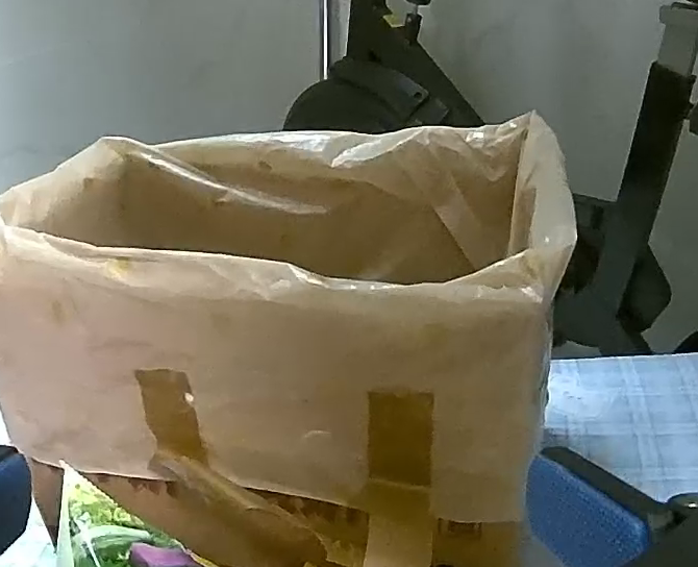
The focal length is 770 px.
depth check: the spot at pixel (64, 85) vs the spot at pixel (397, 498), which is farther The spot at pixel (64, 85).
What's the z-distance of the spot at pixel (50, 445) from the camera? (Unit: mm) ~392 millimeters.
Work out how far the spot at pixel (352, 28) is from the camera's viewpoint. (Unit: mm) ~1353 millimeters.
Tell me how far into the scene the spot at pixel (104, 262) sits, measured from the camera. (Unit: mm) ~327 millimeters.
